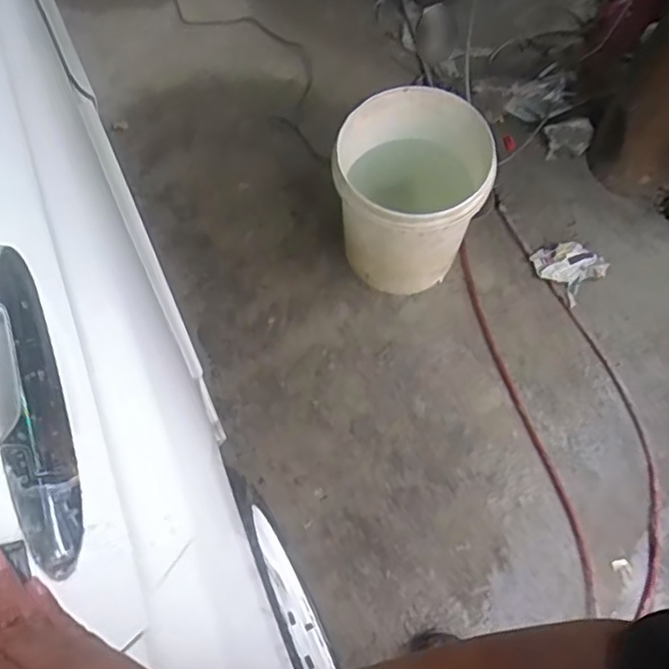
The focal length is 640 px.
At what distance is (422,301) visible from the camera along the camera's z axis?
152.5 cm

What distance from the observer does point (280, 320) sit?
1507 millimetres

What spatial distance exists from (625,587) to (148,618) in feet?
3.922

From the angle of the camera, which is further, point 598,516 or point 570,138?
point 570,138

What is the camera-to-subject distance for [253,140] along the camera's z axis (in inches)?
69.32

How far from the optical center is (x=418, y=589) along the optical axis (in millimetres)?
1290

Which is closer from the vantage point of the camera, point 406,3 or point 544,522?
point 544,522

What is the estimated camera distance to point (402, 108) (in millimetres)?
1261

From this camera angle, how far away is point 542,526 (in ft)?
4.356

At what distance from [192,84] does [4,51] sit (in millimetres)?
1135

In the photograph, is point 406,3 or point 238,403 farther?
point 406,3

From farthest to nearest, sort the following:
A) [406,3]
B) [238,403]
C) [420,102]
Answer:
[406,3]
[238,403]
[420,102]

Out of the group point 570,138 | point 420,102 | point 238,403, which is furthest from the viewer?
point 570,138

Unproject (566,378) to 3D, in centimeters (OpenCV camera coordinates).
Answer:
(52.5, 9.9, 143.9)

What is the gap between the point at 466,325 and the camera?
1.505 m

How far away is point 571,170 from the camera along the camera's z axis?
161.5 cm

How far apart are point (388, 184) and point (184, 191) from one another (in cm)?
59.8

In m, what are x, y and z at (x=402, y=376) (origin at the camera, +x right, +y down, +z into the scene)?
(0.158, 0.097, 1.462)

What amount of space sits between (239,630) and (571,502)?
1.012 m

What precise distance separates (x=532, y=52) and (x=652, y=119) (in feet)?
1.585

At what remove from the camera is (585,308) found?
1488mm

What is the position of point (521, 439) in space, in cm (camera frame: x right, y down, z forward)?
(40.3, 22.6, 137.3)

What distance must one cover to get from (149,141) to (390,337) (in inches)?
32.40
